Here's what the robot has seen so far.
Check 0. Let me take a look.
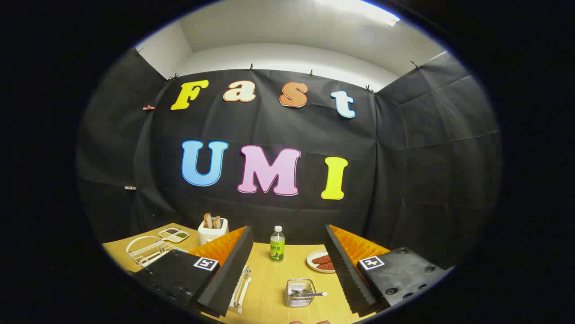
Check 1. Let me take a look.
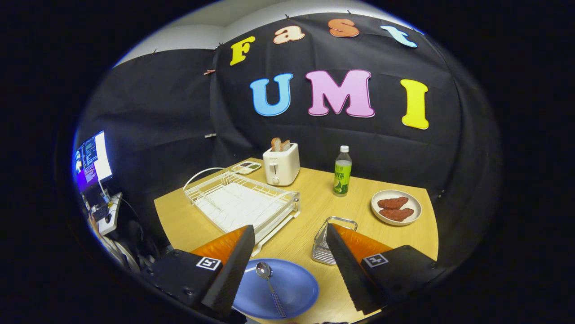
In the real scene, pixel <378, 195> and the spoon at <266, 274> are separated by 473 mm, point to point.
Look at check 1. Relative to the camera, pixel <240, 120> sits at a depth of 992 mm.
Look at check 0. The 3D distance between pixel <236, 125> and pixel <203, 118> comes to 251 mm.
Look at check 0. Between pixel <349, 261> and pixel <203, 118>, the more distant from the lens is pixel <203, 118>.
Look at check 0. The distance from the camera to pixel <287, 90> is 902 mm.
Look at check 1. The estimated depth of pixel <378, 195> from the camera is 474 mm.
